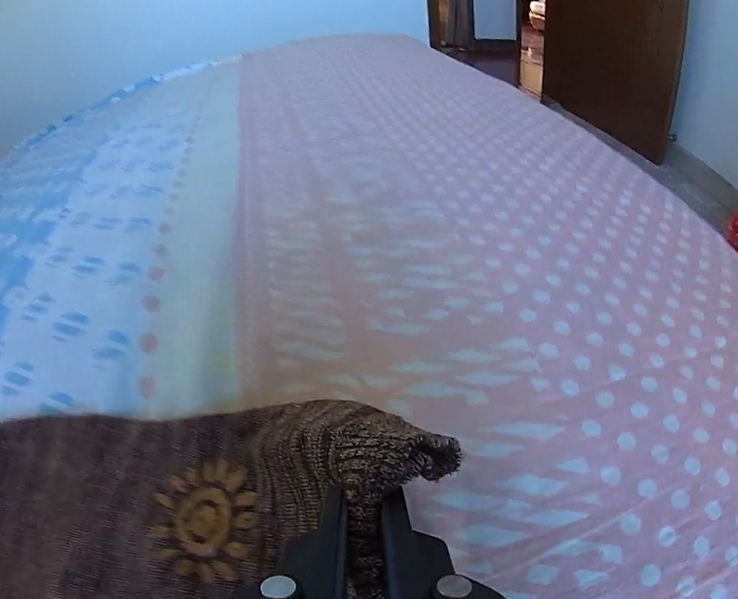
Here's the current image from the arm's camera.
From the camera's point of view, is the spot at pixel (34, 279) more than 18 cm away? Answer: Yes
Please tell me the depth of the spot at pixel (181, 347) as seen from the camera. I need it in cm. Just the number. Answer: 25.5
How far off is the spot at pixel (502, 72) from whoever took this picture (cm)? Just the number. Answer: 319.6
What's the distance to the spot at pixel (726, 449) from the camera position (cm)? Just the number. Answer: 16.6
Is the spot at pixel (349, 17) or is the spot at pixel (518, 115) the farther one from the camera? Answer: spot at pixel (349, 17)
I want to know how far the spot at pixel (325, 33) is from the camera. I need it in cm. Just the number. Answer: 175.8
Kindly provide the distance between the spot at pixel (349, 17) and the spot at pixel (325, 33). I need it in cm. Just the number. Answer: 13.2
